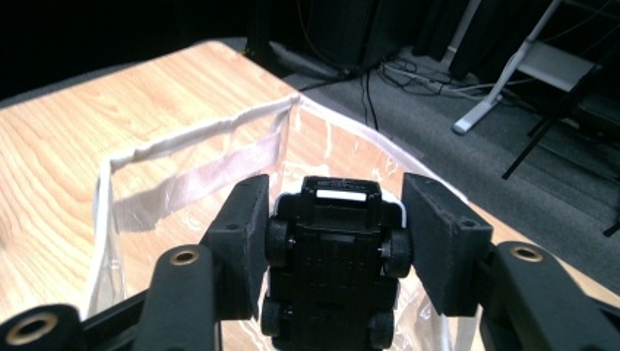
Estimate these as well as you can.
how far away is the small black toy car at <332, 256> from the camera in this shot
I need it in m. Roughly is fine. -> I'd estimate 0.09 meters.
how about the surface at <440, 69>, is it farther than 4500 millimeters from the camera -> Nope
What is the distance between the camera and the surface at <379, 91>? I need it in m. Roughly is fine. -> It's 1.71 meters away.
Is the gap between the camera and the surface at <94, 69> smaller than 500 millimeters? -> Nope
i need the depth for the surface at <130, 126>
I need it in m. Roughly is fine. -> I'd say 0.44 meters.
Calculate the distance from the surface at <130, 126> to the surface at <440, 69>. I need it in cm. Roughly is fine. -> Around 192 centimeters, point to point.
